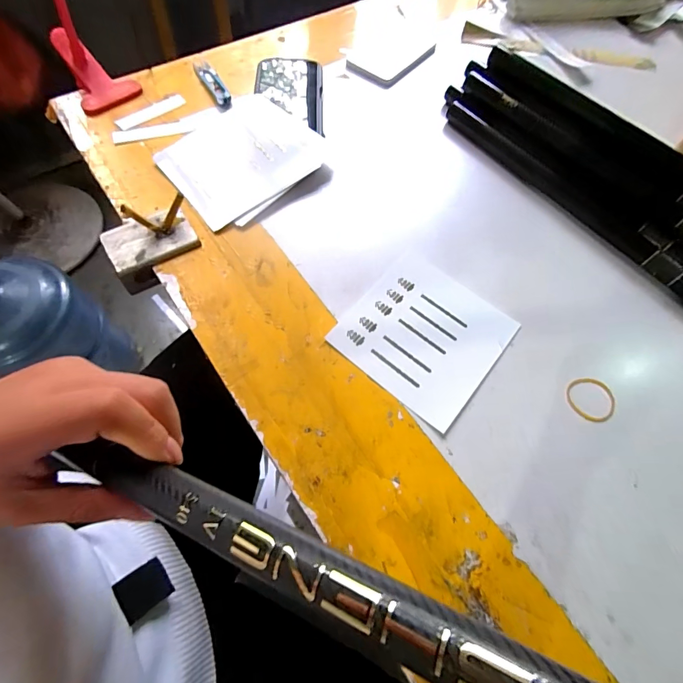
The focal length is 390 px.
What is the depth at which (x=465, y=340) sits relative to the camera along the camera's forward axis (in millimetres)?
356

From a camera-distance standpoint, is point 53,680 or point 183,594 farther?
point 183,594

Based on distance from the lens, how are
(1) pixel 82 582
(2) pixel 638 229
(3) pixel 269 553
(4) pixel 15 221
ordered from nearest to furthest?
1. (3) pixel 269 553
2. (1) pixel 82 582
3. (2) pixel 638 229
4. (4) pixel 15 221

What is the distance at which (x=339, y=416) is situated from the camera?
32.0 centimetres

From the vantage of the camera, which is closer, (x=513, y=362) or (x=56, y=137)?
(x=513, y=362)

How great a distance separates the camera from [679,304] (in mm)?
373

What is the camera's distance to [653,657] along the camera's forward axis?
0.849 feet

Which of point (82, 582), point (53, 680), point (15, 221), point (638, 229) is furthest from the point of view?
point (15, 221)

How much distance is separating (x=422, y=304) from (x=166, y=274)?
0.244 meters

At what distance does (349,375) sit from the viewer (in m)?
0.335

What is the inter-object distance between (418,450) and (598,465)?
0.478ft

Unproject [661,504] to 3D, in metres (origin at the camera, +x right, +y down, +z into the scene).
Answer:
(0.246, 0.125, 0.301)

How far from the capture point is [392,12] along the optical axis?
0.582m

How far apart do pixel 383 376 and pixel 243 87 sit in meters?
0.422

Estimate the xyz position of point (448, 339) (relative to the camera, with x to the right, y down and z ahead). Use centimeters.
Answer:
(9.8, -0.2, 35.6)

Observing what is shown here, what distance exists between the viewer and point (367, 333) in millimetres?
355

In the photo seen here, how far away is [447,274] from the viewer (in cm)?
38.6

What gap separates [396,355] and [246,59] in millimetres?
449

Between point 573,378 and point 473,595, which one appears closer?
point 473,595

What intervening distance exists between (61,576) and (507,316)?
387 millimetres

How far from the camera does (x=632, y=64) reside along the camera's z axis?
1.798 ft

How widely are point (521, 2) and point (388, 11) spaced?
0.194 m

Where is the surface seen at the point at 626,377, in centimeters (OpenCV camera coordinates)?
(24.7, 3.1, 34.1)
